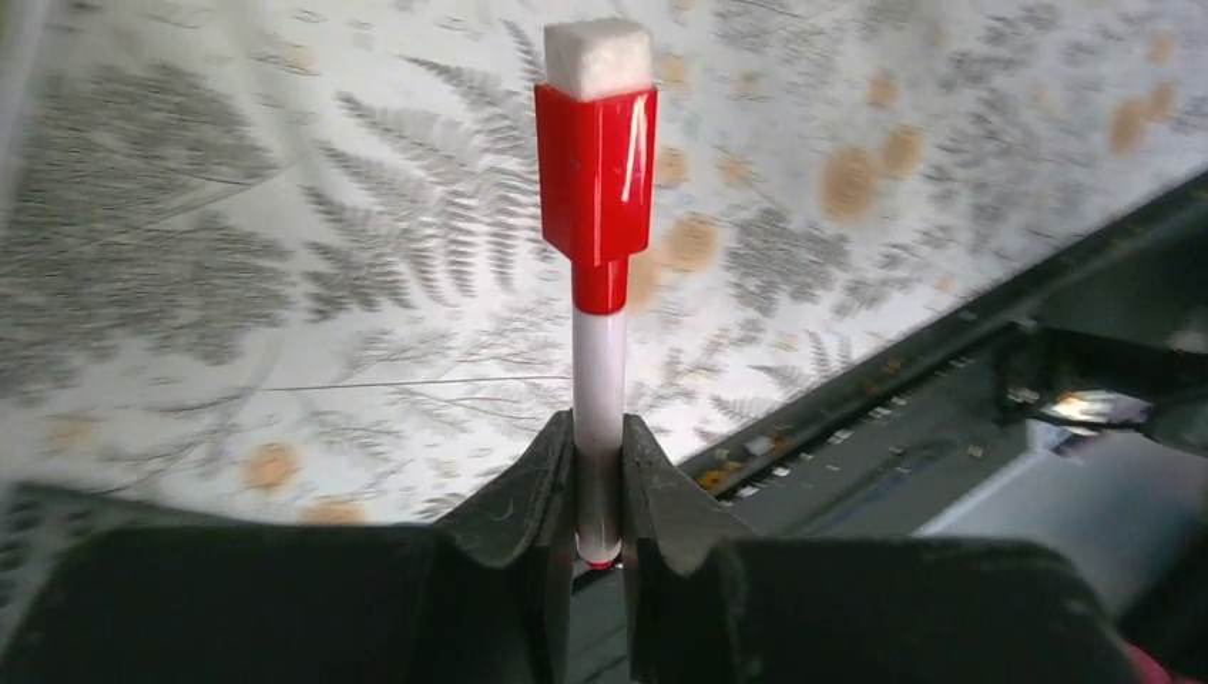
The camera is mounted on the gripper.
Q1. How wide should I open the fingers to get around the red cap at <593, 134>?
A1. Around 1.5 cm.

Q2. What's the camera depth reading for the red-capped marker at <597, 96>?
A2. Around 7.4 cm.

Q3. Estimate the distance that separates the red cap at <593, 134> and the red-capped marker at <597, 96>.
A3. Around 0.5 cm.

